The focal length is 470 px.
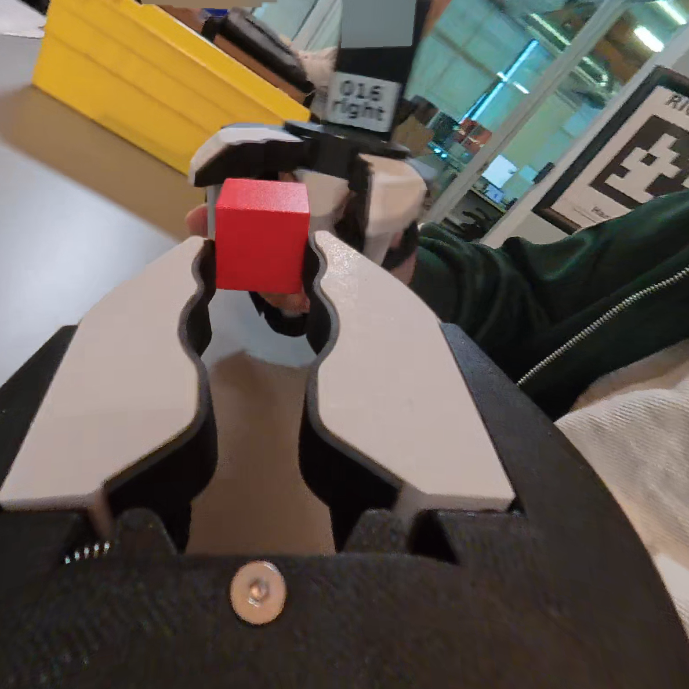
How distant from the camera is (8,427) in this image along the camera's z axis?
2.65 inches

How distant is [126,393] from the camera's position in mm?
75

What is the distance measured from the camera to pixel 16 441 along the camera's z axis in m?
0.066

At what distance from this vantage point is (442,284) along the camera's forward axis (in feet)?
1.299

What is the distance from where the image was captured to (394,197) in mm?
166

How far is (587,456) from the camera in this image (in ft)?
1.113

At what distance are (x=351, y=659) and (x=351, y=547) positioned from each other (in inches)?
0.51

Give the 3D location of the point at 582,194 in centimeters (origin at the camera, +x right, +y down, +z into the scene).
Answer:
(44.2, -29.6, 94.5)

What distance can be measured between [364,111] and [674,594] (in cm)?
28.8

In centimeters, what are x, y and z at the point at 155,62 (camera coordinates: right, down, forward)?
(-16.6, -24.8, 35.8)

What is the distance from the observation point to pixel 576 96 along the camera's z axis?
412.3cm

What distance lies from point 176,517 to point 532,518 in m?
0.147

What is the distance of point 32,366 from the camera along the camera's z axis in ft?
0.252

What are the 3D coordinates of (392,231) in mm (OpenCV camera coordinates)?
(16, -41, 164)

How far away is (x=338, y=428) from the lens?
7.6cm

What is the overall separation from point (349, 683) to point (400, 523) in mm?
20
